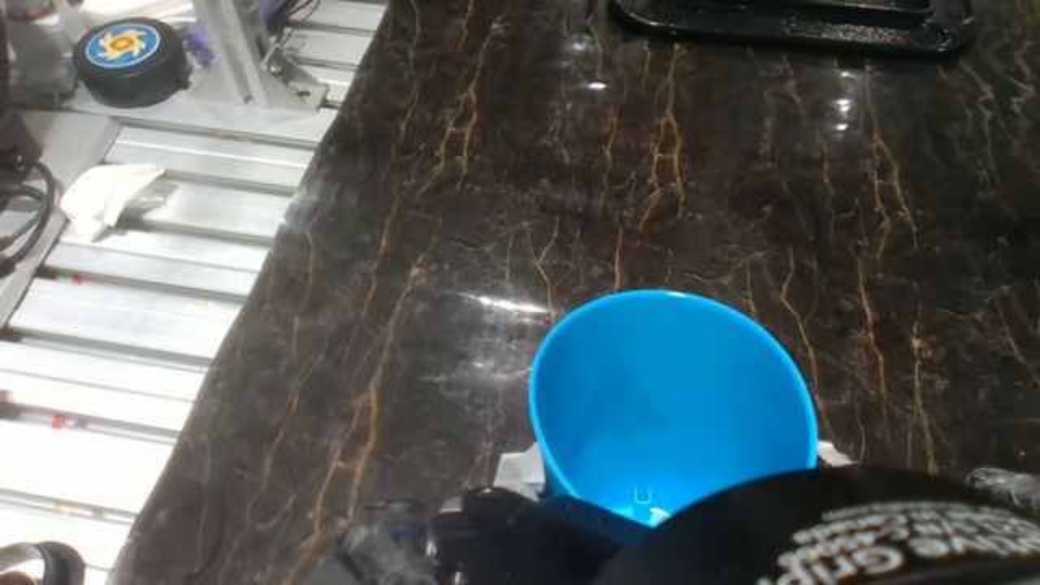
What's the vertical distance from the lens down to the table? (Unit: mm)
About 351 mm
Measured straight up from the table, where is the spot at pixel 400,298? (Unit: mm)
About 0 mm
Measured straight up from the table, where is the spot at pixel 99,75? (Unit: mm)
About 32 mm
